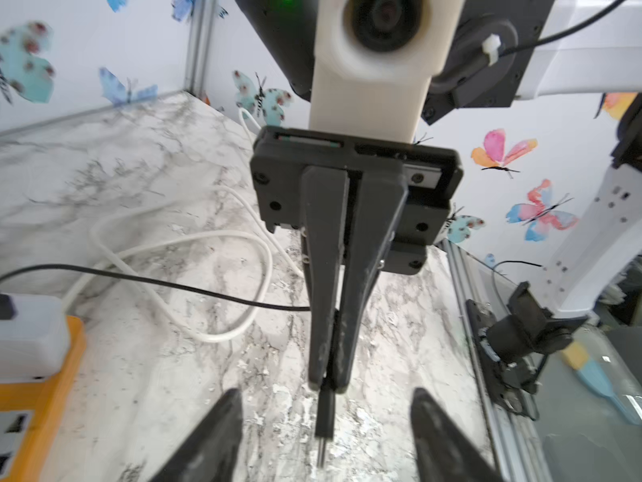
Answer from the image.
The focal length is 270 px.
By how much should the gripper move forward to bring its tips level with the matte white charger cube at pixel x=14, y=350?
About 5.3 cm
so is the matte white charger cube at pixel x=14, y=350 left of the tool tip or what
Yep
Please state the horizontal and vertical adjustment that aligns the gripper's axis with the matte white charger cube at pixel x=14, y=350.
Left by 18.0 cm; down by 3.4 cm
